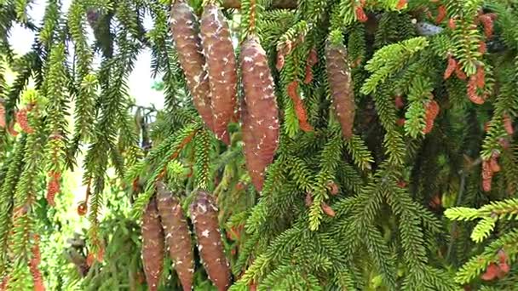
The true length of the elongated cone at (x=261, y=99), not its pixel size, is 9 centimeters.
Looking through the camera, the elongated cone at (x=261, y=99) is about 56 centimeters away.
